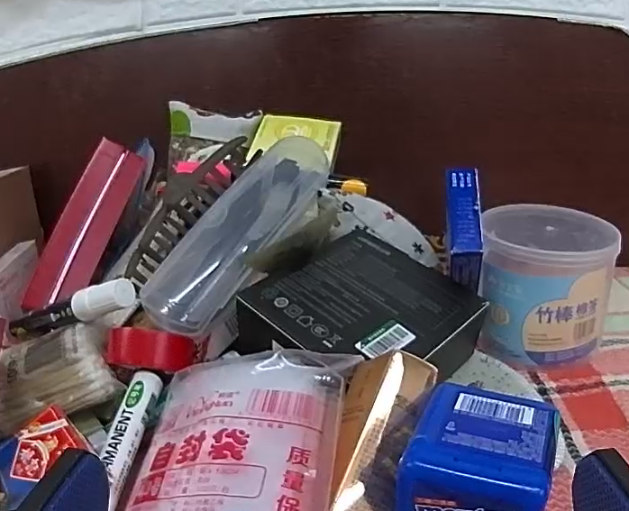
point (50, 453) range from camera	213 millimetres.
point (52, 429) vs point (160, 339) nearer	Point (52, 429).
distance camera to point (245, 343)	308 millimetres.
